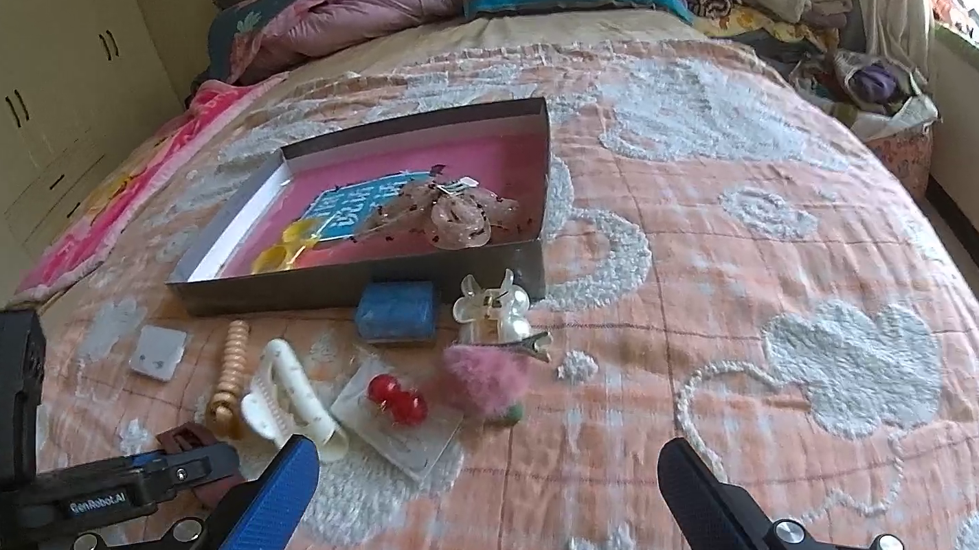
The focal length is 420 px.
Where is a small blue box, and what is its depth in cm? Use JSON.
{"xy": [394, 312], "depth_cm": 22.0}
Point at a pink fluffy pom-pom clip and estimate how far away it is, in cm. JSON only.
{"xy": [490, 380], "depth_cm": 18.1}
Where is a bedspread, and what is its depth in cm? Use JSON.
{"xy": [753, 293], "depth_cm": 20.9}
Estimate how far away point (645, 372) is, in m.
0.195
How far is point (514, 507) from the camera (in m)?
0.168
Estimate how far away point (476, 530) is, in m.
0.165
